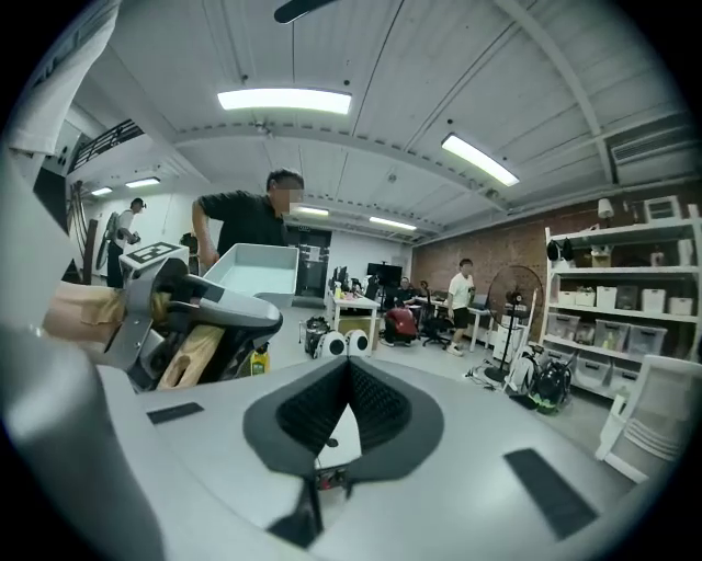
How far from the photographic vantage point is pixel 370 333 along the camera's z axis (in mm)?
2180

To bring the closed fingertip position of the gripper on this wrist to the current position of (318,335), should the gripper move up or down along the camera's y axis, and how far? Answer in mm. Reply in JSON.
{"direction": "down", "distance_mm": 678}

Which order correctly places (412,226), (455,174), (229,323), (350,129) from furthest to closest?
(412,226) → (455,174) → (350,129) → (229,323)

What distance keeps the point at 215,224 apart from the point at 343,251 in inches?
132.39

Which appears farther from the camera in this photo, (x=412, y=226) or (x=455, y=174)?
(x=412, y=226)

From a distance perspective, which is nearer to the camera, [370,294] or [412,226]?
[370,294]

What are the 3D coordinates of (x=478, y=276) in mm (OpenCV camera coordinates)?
(2618, -18, 2939)

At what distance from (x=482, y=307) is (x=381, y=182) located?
293.3 cm

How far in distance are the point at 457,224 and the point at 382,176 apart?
2.373 metres

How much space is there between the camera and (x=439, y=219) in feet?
12.457

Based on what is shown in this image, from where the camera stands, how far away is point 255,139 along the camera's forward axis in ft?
5.097

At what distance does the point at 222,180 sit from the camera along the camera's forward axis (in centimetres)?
256.5

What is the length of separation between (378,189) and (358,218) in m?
1.503

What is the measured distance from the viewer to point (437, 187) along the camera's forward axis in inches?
101.57

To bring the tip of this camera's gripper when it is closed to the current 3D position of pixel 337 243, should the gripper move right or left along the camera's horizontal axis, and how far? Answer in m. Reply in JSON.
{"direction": "left", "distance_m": 0.432}

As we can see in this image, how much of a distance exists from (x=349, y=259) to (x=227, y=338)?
4892 mm

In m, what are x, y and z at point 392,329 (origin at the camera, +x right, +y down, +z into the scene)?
(0.656, 0.845, 2.596)

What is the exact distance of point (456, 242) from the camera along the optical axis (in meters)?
3.627

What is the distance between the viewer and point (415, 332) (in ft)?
8.174

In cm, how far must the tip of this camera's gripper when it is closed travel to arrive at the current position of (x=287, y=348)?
231.7

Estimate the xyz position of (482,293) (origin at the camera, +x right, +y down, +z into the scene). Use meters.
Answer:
(2.601, 0.312, 2.813)

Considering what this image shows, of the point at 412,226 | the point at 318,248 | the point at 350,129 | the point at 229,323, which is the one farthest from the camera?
the point at 318,248

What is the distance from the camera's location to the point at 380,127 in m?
1.558

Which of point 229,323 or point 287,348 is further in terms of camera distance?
point 287,348

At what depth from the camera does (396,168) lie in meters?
2.296

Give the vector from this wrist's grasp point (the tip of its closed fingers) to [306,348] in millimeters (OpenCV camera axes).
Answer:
(-590, 891, 1940)

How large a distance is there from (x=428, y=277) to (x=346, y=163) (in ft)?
11.832
